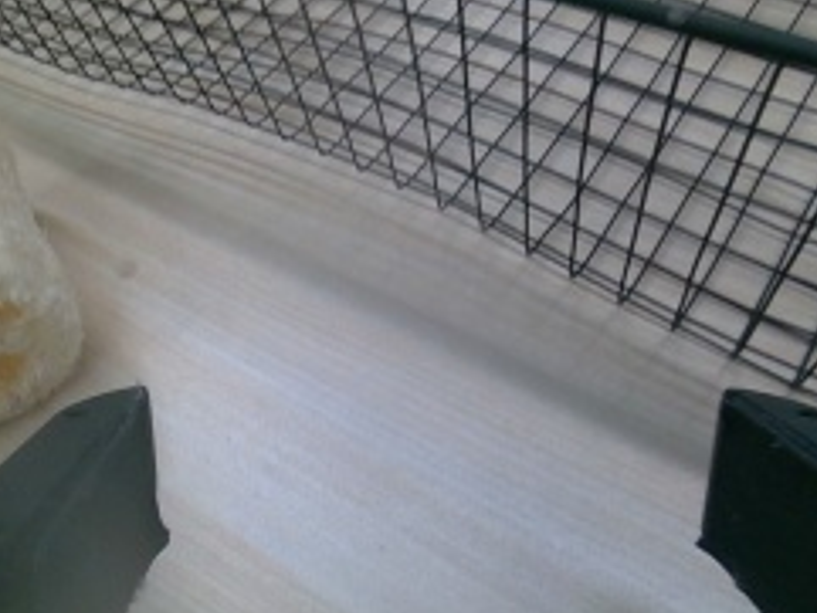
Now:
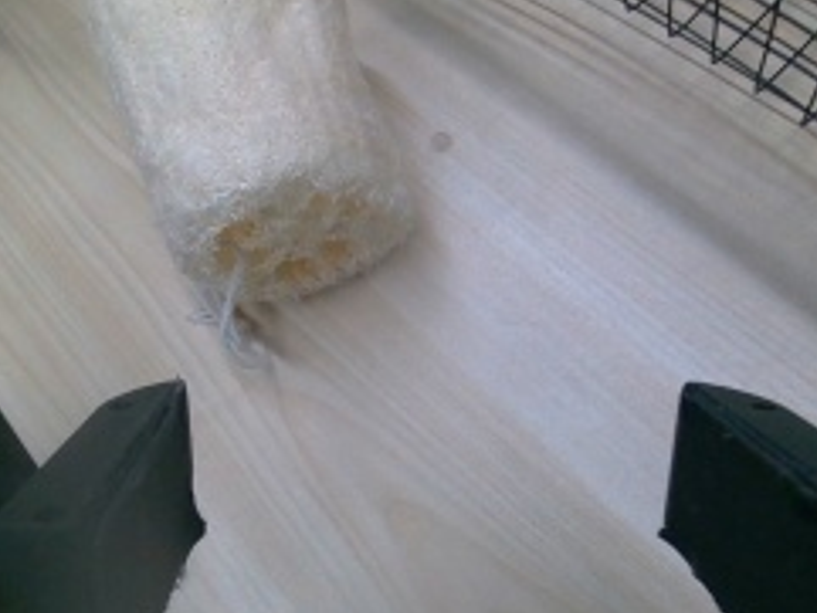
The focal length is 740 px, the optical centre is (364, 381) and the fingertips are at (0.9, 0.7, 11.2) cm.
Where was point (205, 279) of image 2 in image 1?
out of view
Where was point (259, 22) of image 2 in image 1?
out of view
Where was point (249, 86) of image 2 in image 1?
out of view
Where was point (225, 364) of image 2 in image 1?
out of view
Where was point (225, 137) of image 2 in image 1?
out of view
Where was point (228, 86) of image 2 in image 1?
out of view
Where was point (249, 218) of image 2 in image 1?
out of view
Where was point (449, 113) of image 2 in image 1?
[133, 244]
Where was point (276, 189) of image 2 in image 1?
out of view
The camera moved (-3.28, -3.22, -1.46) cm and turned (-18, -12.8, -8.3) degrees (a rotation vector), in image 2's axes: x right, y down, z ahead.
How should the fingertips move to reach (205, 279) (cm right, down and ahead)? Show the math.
In image 1: out of view, so can't triangulate
Depth by eye ~ 17.8 cm
Right of the camera = (x - centre x) * depth / focal length = (205 - 364) * 17.8 / 740 = -3.8 cm
Down from the camera = (y - centre y) * depth / focal length = (279 - 381) * 17.8 / 740 = -2.5 cm
Offset = (right, down, depth) - fingertips = (-3.8, -2.5, 17.8) - (0.9, 0.7, 11.2) = (-4.7, -3.2, 6.6) cm
Is that point where the fingertips would close? no
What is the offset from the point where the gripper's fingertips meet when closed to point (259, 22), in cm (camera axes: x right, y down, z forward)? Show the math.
In image 1: out of view, so can't triangulate
Depth by eye ~ 16.1 cm
Right of the camera = (x - centre x) * depth / focal length = (259 - 364) * 16.1 / 740 = -2.3 cm
Down from the camera = (y - centre y) * depth / focal length = (22 - 381) * 16.1 / 740 = -7.8 cm
Offset = (right, down, depth) - fingertips = (-2.3, -7.8, 16.1) - (0.9, 0.7, 11.2) = (-3.2, -8.5, 4.9) cm
Is that point where the fingertips would close? no
